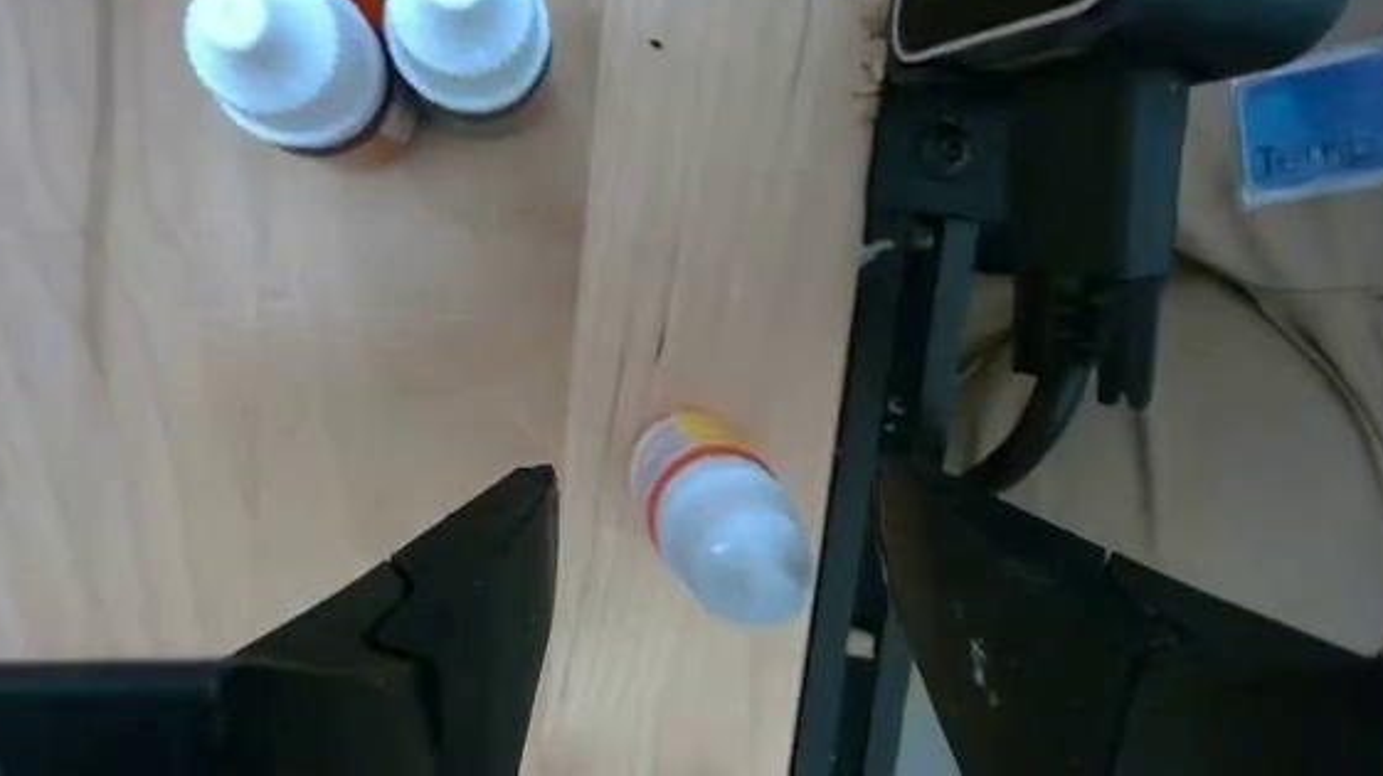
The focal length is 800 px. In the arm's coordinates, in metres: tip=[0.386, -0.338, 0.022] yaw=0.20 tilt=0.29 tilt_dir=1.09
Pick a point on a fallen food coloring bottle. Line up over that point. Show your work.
Fallen food coloring bottle: pixel (716, 523)
Going straight down, the gripper lands at: (711, 479)
Error right in the picture ≈ -0.004 m
Error up in the picture ≈ 0.000 m
Picture right, in the arm's axes = (cos(yaw), sin(yaw)) = (cos(0.20), sin(0.20)) = (0.980, 0.199)
Picture up, in the arm's axes = (-sin(yaw), cos(yaw)) = (-0.199, 0.980)
Move = error right * picture right + error up * picture up = -0.004 * (0.980, 0.199) + 0.000 * (-0.199, 0.980) = (-0.004, -0.001) m
New position = tip + move = (0.386, -0.338) + (-0.004, -0.001) = (0.382, -0.339) m
Distance to move = sqrt((-0.004)^2 + (-0.001)^2) = 0.004 m
Already lined up (within 0.02 m)? 0.004 < 0.02, so yes
